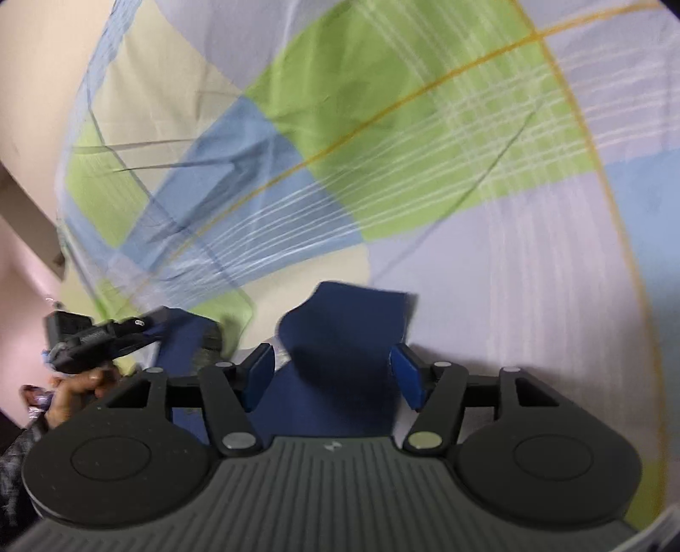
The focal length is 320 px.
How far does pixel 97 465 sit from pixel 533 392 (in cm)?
10.9

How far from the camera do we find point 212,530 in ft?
0.115

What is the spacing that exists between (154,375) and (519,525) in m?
0.097

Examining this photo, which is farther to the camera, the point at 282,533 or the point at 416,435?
the point at 416,435

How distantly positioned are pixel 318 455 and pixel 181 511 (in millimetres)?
28

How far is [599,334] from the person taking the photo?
0.241ft

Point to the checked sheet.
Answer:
(425, 149)

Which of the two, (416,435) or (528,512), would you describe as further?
(416,435)

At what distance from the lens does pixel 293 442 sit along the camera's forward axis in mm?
58

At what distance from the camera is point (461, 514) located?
1.52 inches

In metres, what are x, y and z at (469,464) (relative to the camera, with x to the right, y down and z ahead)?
(0.025, 0.034, 0.049)

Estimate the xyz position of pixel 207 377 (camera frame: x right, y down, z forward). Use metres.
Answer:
(-0.039, 0.028, 0.086)

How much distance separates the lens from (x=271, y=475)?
0.049 meters

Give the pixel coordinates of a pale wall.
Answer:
(38, 85)

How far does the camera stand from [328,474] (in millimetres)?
50

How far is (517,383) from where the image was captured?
8.0 centimetres

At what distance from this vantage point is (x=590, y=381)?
7.0cm
